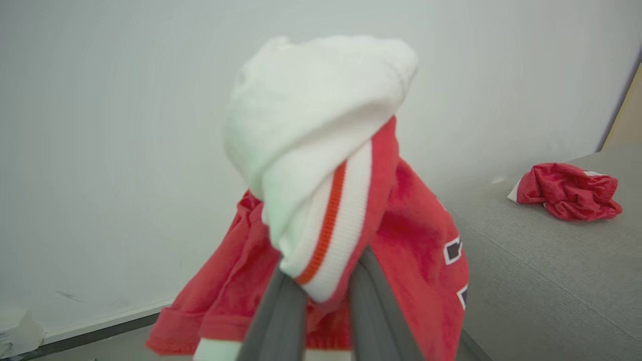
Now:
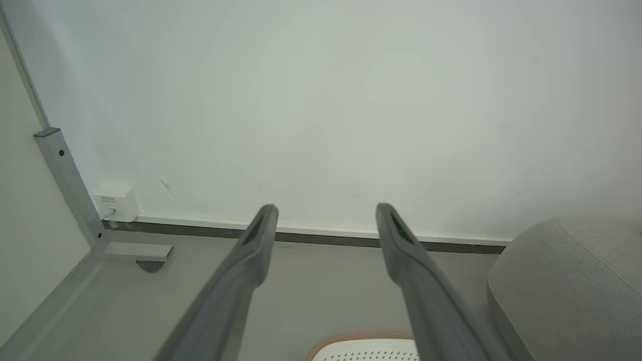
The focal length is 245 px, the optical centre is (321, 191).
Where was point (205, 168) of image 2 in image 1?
[107, 262]
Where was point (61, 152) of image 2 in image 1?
out of view
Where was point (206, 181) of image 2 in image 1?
[113, 274]
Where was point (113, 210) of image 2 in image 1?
[9, 345]
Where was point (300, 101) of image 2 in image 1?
[190, 166]
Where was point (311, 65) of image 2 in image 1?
[189, 131]
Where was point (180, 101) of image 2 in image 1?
[52, 203]
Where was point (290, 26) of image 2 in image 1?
[154, 101]
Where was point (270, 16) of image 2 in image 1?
[128, 96]
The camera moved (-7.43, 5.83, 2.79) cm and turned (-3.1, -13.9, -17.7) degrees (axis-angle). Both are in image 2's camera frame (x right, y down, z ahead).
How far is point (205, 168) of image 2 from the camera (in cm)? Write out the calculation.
Same point in image 1: (107, 262)
Lens distortion: too large to triangulate
Depth ≈ 66.5 cm
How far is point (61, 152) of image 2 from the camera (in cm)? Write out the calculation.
Same point in image 1: out of view, so can't triangulate
Depth ≈ 47.0 cm
